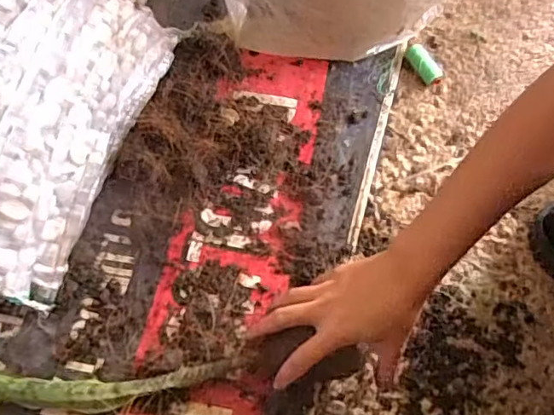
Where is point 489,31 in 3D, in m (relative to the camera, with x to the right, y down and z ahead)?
(0.275, -0.228, 0.670)

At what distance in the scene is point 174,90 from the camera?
0.62 metres

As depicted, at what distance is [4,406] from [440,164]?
1.615 feet

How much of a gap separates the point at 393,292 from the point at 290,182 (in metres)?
0.20

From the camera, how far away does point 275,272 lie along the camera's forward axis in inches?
23.09

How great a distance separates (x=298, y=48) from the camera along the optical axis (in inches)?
24.31

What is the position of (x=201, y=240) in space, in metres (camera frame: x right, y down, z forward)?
(-0.077, 0.030, 0.596)

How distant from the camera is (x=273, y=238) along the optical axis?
1.951 ft

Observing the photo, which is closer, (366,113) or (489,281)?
(489,281)

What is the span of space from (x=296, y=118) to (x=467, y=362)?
31.2 centimetres

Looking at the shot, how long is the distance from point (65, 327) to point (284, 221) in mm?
237

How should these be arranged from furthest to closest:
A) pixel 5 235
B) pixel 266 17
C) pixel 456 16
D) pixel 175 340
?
pixel 456 16 → pixel 266 17 → pixel 175 340 → pixel 5 235

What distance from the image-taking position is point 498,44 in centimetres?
66.4

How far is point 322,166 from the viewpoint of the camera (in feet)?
2.03

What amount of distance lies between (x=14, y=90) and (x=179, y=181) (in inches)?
7.50

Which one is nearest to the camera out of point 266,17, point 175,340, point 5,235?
point 5,235

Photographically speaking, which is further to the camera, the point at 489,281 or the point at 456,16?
the point at 456,16

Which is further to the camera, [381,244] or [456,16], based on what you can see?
[456,16]

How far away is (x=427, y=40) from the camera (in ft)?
2.20

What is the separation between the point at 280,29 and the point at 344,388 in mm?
377

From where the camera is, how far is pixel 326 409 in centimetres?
54.3

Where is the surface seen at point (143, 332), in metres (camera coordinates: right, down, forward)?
(-0.126, 0.114, 0.564)

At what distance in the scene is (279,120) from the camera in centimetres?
63.2
